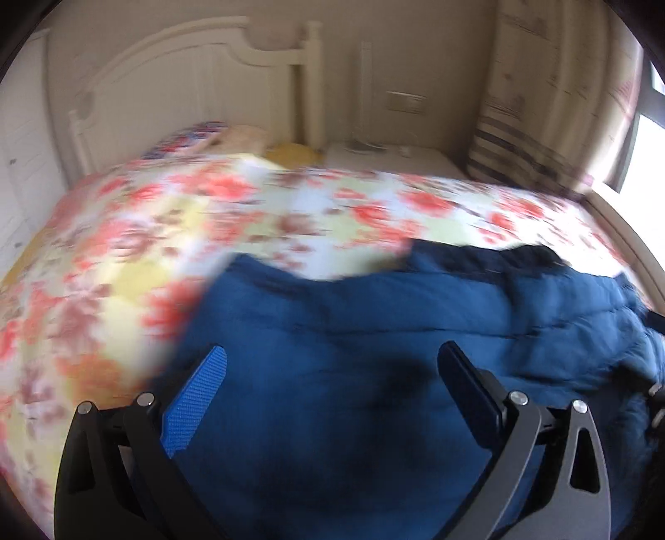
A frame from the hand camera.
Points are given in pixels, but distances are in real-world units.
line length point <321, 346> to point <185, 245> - 21.1cm
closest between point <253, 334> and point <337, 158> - Point <253, 334>
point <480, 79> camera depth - 73.3cm
